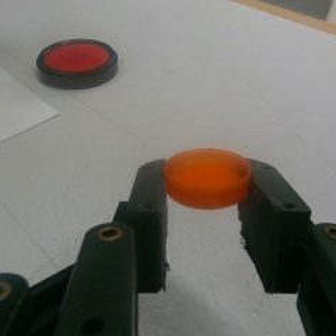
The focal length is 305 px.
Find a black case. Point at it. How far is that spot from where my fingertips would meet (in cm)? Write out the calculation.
Where the fingertips would meet: pixel (201, 190), depth ~ 11.2 cm
Black case: pixel (76, 61), depth ~ 26.2 cm
Ahead = object depth - fingertip depth = 26.2 - 11.2 = 15.0 cm
Right of the fingertips ~ -9.6 cm
Down from the fingertips ~ -10.1 cm
Straight-line distance = sqrt(ahead**2 + right**2 + down**2) = sqrt(15.0**2 + (-9.6)**2 + (-10.1)**2) = 20.5 cm
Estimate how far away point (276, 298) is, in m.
0.141
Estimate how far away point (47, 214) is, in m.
0.167
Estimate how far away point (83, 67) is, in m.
0.253
